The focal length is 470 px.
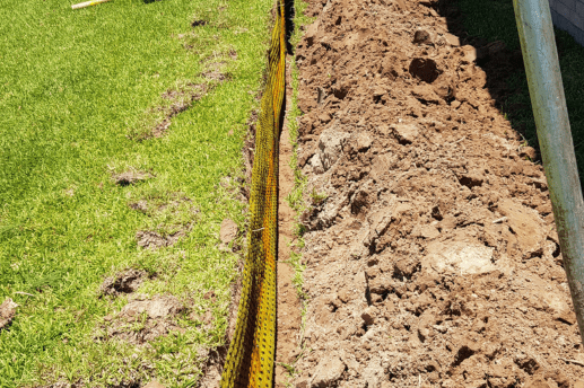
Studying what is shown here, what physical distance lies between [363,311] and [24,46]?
874cm

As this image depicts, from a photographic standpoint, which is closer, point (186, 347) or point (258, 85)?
point (186, 347)

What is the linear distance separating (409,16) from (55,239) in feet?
16.4

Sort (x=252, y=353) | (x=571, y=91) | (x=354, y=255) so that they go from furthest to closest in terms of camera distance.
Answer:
(x=571, y=91) > (x=354, y=255) > (x=252, y=353)

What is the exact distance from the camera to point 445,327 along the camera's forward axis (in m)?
2.62

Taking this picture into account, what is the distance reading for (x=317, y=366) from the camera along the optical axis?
124 inches

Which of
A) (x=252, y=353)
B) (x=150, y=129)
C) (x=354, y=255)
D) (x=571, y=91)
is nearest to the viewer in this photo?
(x=252, y=353)

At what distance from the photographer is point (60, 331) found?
3427 millimetres

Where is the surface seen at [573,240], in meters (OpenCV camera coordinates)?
(0.92, 0.15, 1.55)

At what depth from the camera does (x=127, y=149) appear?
538 cm

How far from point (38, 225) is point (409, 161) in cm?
346

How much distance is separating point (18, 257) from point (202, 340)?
79.9 inches

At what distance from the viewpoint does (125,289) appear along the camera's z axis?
375cm

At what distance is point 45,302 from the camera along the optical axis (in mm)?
3684

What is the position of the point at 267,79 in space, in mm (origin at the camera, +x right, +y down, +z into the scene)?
(-333, -1534, 6263)

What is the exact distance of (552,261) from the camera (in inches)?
112

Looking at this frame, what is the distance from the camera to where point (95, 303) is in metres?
3.61

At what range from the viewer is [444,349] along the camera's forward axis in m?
2.53

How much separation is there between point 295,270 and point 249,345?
1.04 metres

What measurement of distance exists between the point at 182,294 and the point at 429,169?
7.04 ft

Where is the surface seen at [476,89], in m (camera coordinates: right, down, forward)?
(1.91, -1.08, 4.86)

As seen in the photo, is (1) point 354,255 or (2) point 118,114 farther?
(2) point 118,114

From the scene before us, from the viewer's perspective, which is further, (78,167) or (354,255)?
(78,167)
